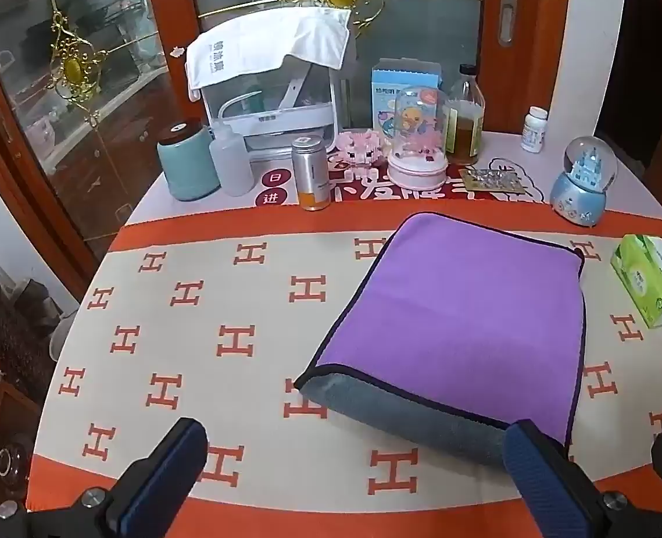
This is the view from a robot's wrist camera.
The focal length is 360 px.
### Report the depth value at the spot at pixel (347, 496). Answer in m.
about 0.280 metres

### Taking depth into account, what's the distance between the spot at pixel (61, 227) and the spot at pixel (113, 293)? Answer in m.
about 0.857 metres

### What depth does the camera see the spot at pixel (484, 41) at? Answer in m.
about 0.624 metres

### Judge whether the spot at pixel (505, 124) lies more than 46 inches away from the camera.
no

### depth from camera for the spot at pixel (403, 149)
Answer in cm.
about 57.5 centimetres

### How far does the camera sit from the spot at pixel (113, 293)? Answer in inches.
about 19.6 inches

